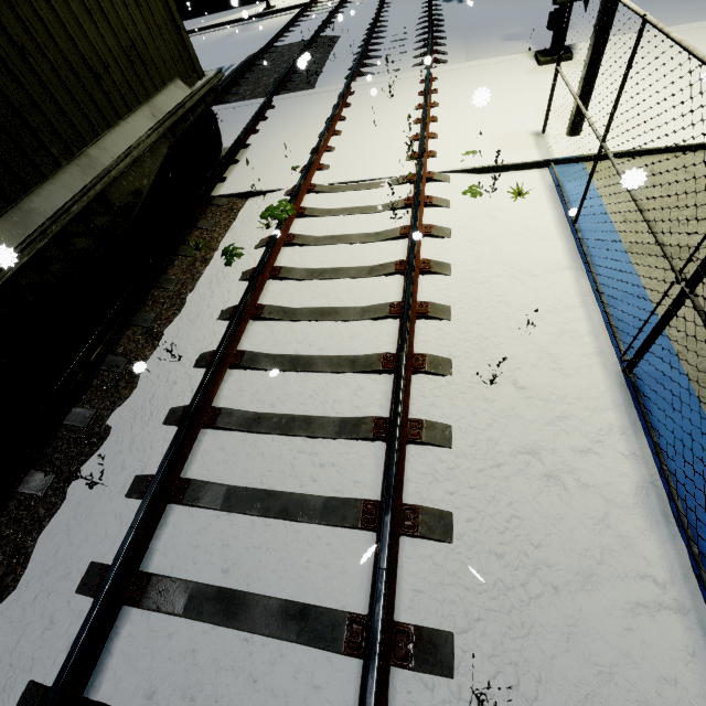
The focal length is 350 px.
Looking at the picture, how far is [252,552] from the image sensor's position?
2.91 m

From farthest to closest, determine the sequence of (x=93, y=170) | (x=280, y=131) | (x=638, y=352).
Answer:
(x=280, y=131) → (x=93, y=170) → (x=638, y=352)

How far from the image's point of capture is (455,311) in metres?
4.11

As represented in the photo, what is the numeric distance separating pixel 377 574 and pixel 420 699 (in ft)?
2.35

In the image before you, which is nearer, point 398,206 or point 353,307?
point 353,307

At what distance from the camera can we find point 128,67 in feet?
17.4

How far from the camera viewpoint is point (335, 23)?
15.6 meters

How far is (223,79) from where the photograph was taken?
1335cm

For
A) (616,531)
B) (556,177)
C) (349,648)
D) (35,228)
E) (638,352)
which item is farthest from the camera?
(556,177)

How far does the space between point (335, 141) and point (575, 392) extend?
6.85m

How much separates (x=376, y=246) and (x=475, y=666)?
455 cm

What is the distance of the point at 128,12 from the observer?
17.3 feet

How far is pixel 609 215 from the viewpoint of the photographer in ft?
15.4

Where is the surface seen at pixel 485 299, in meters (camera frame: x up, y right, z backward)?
(0.64, 1.58, -4.20)

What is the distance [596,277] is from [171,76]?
740 centimetres

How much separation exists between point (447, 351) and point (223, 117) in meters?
10.1

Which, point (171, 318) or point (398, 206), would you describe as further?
point (398, 206)

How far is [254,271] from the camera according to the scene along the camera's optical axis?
189 inches

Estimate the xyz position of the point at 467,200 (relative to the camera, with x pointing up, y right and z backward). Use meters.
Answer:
(2.37, 1.77, -5.48)

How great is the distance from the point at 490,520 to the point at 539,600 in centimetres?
56

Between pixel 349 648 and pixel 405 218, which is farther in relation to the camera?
pixel 405 218

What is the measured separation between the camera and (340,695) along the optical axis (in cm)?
227

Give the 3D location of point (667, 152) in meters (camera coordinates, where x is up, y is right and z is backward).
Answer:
(3.00, 4.72, -5.29)
